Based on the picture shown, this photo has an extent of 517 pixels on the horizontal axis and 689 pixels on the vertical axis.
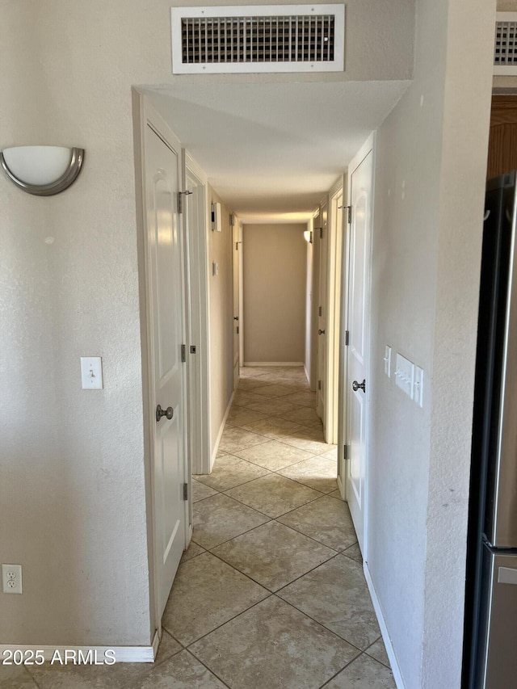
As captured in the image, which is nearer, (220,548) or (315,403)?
(220,548)

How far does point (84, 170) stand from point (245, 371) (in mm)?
5918

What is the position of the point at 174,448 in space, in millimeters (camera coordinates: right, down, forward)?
(-416, 514, 2461)

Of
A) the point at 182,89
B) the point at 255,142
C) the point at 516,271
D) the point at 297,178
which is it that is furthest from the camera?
the point at 297,178

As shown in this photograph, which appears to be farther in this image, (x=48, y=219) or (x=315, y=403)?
(x=315, y=403)

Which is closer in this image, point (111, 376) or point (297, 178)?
point (111, 376)

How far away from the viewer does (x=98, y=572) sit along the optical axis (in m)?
1.93

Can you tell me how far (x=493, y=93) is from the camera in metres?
1.82

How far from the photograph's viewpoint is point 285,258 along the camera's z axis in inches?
302

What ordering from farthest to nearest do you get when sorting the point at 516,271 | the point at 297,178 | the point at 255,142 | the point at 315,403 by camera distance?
the point at 315,403 > the point at 297,178 > the point at 255,142 > the point at 516,271

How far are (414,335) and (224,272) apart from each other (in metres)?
3.41

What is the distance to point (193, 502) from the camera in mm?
3316

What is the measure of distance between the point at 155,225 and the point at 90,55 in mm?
618

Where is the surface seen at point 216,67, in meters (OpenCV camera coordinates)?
(-0.14, -0.92, 1.66)

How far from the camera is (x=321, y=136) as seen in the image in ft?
7.60

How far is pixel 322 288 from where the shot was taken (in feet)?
15.5

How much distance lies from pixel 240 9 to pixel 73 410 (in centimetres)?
150

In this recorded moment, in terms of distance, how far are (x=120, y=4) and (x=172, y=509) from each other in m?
2.08

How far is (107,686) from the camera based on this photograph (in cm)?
183

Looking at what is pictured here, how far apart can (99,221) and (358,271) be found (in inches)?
59.8

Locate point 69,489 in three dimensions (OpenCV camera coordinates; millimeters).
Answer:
(-721, 551, 1900)

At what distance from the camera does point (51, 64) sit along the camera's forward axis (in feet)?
5.59

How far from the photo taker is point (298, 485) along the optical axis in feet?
11.7
